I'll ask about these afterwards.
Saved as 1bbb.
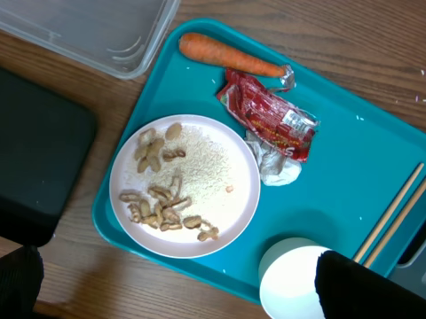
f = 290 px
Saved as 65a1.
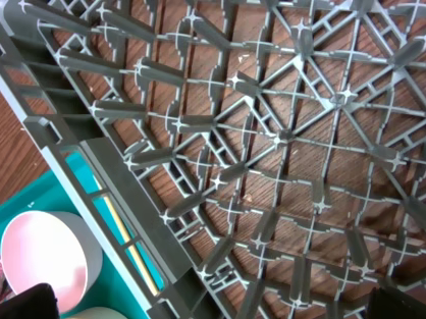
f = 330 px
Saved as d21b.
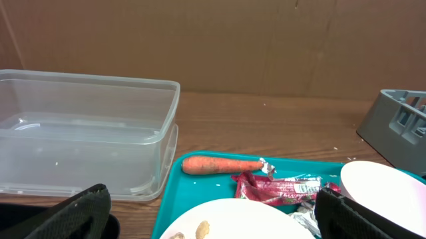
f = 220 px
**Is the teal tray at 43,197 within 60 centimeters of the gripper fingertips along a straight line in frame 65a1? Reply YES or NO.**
YES

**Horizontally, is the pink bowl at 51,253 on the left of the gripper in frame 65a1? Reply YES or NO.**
YES

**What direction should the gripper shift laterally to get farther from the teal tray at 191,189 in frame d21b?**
right

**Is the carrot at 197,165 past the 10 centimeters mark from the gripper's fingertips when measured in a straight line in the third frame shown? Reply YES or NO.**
YES

